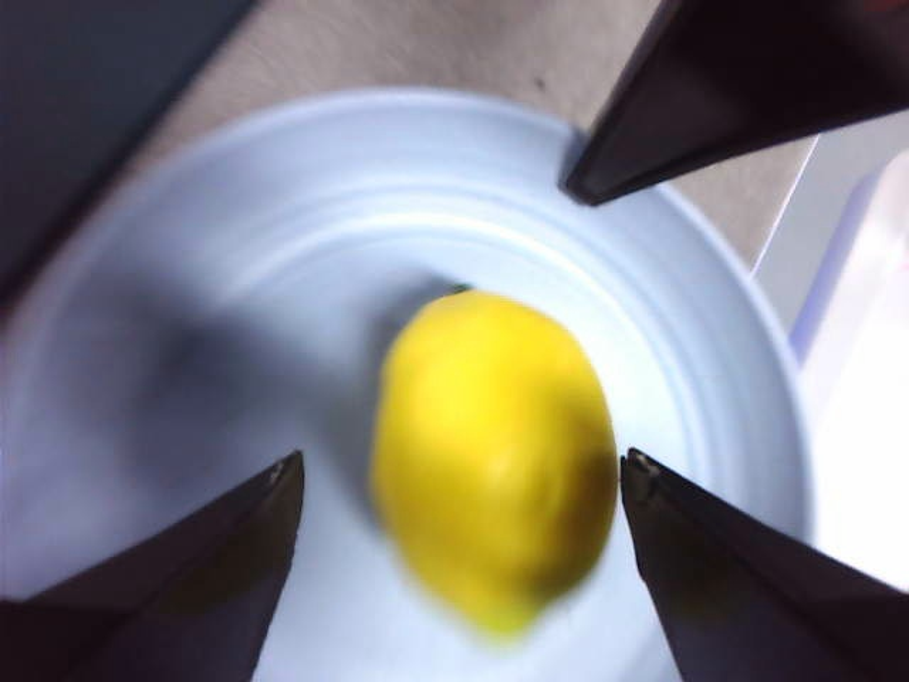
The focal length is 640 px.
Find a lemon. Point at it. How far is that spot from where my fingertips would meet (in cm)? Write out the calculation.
Where the fingertips would meet: at (464, 472), depth: about 13.3 cm
Lemon: at (497, 472), depth: about 13.3 cm
Forward = object depth - fingertip depth = 13.3 - 13.3 = 0.0 cm
Right of the fingertips: about 0.7 cm
Down from the fingertips: about 0.0 cm
Straight-line distance = sqrt(forward^2 + right^2 + down^2) = sqrt(0.0^2 + 0.7^2 + 0.0^2) = 0.7 cm
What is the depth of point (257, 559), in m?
0.106
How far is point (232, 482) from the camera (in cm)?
19.5
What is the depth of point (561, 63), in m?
0.313
